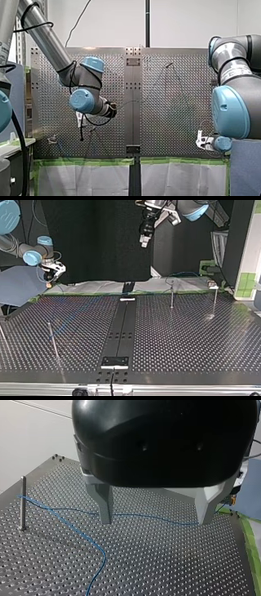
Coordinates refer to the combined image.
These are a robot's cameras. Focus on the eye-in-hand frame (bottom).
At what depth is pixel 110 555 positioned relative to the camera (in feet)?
2.149

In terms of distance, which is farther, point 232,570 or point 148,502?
point 148,502

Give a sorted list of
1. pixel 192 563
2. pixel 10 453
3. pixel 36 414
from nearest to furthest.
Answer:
pixel 192 563 < pixel 36 414 < pixel 10 453

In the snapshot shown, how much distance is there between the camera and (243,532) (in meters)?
0.922

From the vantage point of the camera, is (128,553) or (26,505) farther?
(26,505)

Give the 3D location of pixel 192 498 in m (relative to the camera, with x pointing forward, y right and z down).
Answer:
(1.052, 0.263, 0.002)

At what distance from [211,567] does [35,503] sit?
0.559 m

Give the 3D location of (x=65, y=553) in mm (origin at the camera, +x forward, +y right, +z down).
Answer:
(624, -163, 140)

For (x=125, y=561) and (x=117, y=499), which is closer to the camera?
(x=125, y=561)

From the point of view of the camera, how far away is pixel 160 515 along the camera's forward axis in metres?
0.879

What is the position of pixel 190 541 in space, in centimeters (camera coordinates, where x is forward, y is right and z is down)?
(79.1, 19.4, 14.1)

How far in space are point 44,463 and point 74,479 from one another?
147mm

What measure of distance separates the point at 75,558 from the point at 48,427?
111.8cm

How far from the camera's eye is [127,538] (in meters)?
0.730

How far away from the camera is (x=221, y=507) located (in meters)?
1.037

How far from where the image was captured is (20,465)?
169.1 cm

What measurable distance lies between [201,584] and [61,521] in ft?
1.405

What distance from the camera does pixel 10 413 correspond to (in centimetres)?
151.3

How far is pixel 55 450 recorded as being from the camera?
1.581 metres

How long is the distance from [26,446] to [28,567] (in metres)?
1.225

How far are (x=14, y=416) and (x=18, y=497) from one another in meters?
0.958

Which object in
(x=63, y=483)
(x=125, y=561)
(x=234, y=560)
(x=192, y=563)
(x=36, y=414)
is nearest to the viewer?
(x=125, y=561)

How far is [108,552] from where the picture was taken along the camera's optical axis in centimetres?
66.3
